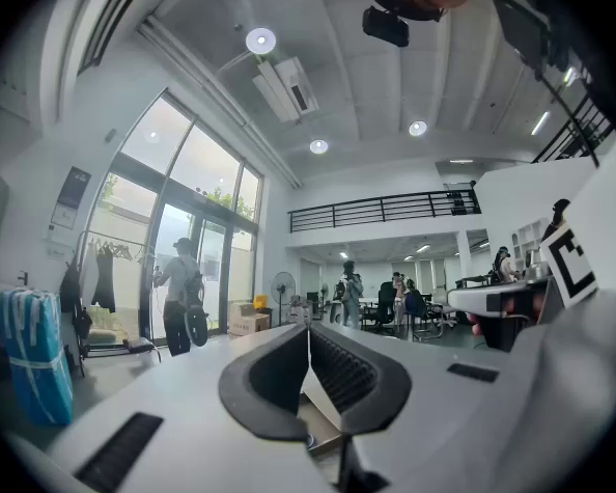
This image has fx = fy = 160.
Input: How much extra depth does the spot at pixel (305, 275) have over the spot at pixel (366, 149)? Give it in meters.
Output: Along the optical axis, the spot at pixel (305, 275) is offset behind the spot at pixel (366, 149) by 1.56 m.
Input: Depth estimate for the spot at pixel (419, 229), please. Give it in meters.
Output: The spot at pixel (419, 229) has a depth from the camera of 3.57 m.
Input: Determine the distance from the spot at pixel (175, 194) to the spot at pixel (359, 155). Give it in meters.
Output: The direct distance between the spot at pixel (175, 194) and the spot at pixel (359, 155) works out to 5.19 m.
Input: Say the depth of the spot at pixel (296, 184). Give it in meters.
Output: Along the camera's viewing axis, the spot at pixel (296, 184) is 5.17 m out.
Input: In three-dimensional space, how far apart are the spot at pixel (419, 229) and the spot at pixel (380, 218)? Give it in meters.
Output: A string stretched from the spot at pixel (419, 229) to the spot at pixel (380, 218) would measure 1.09 m.
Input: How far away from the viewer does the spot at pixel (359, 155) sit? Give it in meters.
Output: The distance from the camera to the spot at pixel (359, 155) is 4.64 m.
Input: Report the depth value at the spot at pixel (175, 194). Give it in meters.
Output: Along the camera's viewing axis, the spot at pixel (175, 194) is 2.08 m out.
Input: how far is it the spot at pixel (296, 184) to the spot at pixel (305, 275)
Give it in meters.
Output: Between the spot at pixel (296, 184) and the spot at pixel (305, 275), the distance is 3.44 m.
